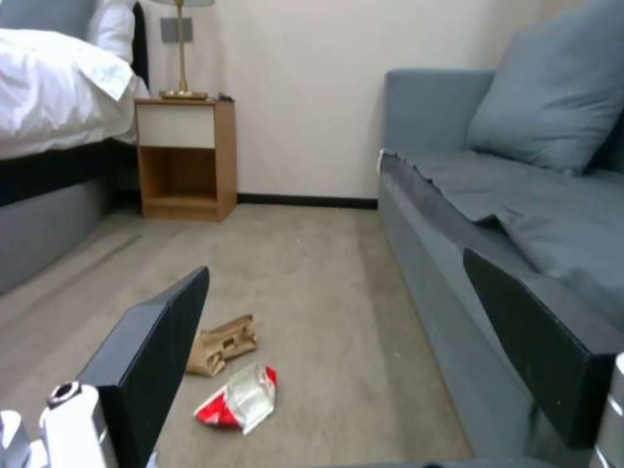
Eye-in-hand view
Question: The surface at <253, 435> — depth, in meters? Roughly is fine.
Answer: Approximately 0.57 meters.

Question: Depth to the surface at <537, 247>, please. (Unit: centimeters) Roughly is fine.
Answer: 39 centimeters.

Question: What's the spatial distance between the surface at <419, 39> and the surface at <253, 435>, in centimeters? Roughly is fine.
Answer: It comes to 165 centimeters.

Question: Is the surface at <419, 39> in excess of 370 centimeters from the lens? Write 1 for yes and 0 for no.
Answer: 0

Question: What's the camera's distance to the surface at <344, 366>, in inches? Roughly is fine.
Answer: It's roughly 29 inches from the lens.

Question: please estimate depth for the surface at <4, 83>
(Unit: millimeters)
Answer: Approximately 907 millimeters.

